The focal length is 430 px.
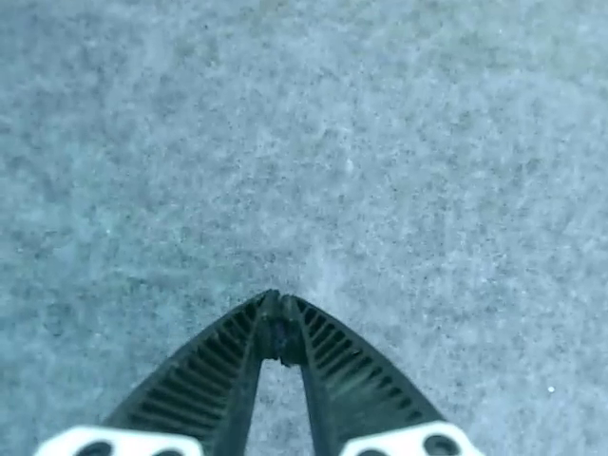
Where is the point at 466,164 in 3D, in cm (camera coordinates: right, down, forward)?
(5.5, -2.3, 15.6)

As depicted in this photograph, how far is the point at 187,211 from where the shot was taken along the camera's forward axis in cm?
14.1

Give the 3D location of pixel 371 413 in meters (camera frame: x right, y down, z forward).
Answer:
(0.011, 0.036, 0.084)

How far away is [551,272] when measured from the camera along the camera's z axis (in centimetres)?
15.4

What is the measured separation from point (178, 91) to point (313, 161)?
52 mm

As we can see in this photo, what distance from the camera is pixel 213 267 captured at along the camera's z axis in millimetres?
140

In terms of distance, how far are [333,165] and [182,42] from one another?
68 mm

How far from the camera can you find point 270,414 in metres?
0.135

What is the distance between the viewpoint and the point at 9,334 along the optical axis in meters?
0.129

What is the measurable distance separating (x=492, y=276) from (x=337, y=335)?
0.072 m

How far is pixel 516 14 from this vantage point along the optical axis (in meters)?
0.170

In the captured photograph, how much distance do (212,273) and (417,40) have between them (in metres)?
0.114

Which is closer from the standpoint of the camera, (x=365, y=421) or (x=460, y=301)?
(x=365, y=421)

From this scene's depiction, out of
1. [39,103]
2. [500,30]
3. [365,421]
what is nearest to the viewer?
[365,421]

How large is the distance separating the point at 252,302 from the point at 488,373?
8.6 cm

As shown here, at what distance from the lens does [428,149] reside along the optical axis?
0.155 m

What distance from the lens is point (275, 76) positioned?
15.2cm

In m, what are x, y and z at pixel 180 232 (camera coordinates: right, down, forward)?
(-0.044, 0.001, 0.140)

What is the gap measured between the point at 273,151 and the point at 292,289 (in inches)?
1.87

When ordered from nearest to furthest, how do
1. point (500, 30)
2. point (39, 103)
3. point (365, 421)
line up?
point (365, 421) < point (39, 103) < point (500, 30)

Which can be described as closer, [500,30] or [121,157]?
[121,157]

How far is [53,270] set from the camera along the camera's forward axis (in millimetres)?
133
